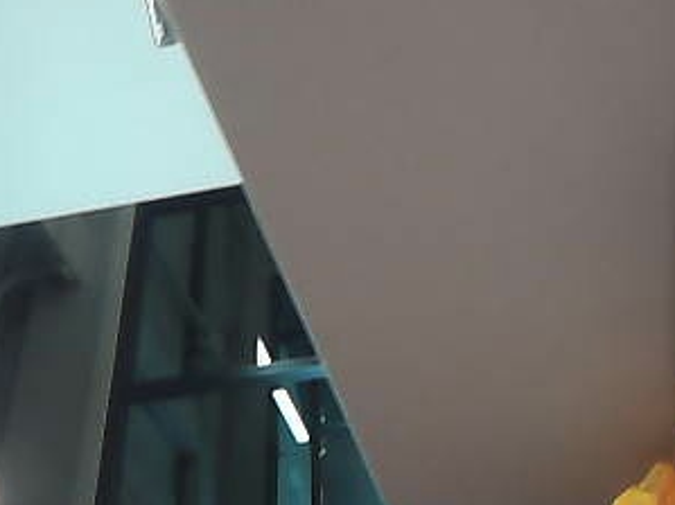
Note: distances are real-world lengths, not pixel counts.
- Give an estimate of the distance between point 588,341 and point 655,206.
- 15.6 centimeters
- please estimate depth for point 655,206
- 68.6 centimeters
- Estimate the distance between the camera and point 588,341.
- 80.5 centimeters
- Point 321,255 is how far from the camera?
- 71.0 centimeters
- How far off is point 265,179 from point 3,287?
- 338.3 centimeters
